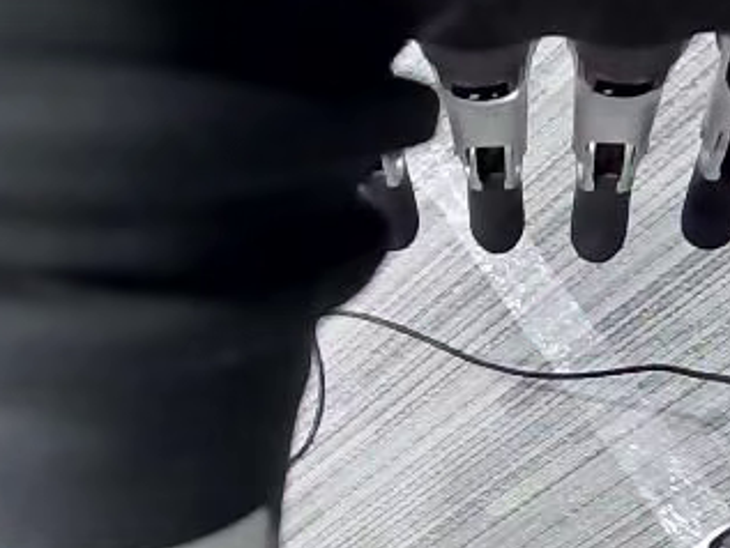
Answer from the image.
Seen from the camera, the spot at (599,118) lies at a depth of 142 mm.
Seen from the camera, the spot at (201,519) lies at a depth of 61 mm.
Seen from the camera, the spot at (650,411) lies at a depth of 565 mm.
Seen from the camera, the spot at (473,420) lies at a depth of 641 mm.
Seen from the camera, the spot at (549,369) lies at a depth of 604 mm.
